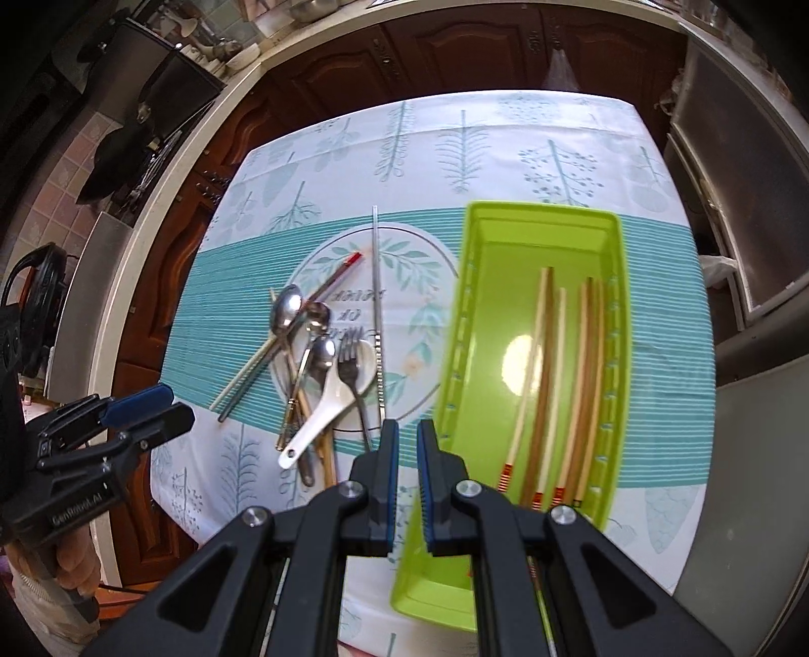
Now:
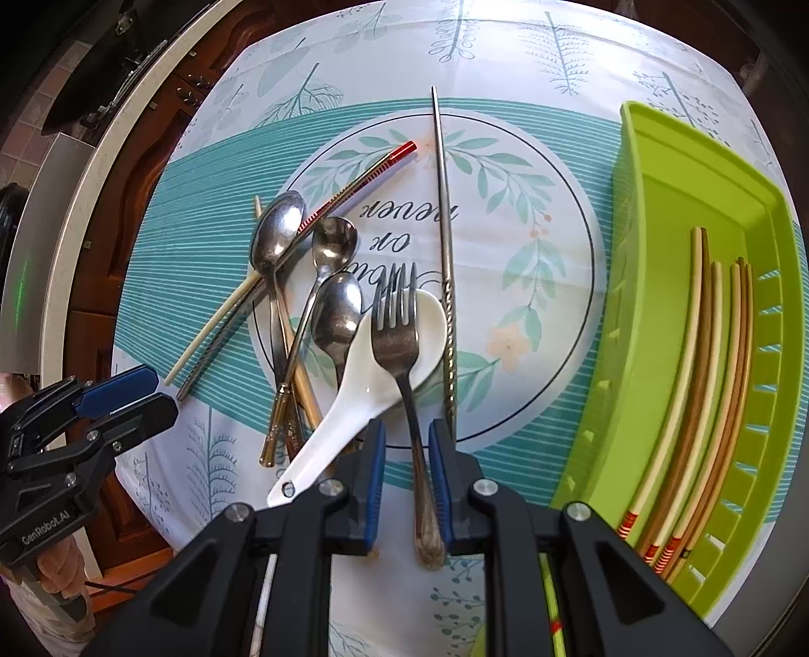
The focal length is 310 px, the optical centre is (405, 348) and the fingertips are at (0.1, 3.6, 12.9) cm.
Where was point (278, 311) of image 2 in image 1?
[288, 358]
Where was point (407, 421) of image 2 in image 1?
[358, 413]
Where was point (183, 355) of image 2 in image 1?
[223, 391]
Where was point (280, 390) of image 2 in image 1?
[289, 403]
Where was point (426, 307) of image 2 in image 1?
[365, 349]
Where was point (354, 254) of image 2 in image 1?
[329, 324]
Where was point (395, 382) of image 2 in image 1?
[351, 391]
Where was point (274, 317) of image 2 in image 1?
[285, 362]
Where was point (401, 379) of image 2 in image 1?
[353, 390]
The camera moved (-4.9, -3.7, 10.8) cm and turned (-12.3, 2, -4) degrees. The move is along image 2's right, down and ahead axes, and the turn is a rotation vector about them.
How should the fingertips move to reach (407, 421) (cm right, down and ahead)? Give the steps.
Same point in image 1: (358, 413)
Lens distortion: small
With the camera's turn undone = (358, 413) rotated by (12.3, -2, 4) degrees = (346, 342)
Parallax in y = 342 - 421 = -79 px
Pixels from centre = 342 - 348 = -6 px
Depth = (focal length × move down - pixels from centre × move ahead) / parallax = (310 × (-3.7) - (-6) × 10.8) / (-79) = (-1147 - (-64.8)) / (-79) = -1082.2 / (-79) = 13.7 cm
Right of the camera = (x - centre x) × depth / focal length = (407 - 405) × 13.7 / 310 = 0.1 cm
Down from the camera = (y - centre y) × depth / focal length = (421 - 348) × 13.7 / 310 = 3.2 cm
From the fingertips = (right, down, depth) - fingertips = (0.1, 3.2, 13.7) - (0.1, 3.6, 12.9) = (0.0, -0.4, 0.8) cm
Between the fingers? maybe
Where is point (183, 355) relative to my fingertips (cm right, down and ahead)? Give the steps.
Same point in image 1: (223, 391)
Lens distortion: too large to triangulate
Estimated depth ≈ 17.9 cm
Right of the camera ≈ -15.8 cm
Down from the camera ≈ 0.5 cm
From the fingertips = (right, down, depth) - fingertips = (-15.8, 0.5, 17.9) - (0.1, 3.6, 12.9) = (-15.9, -3.1, 5.0) cm
Between the fingers? no
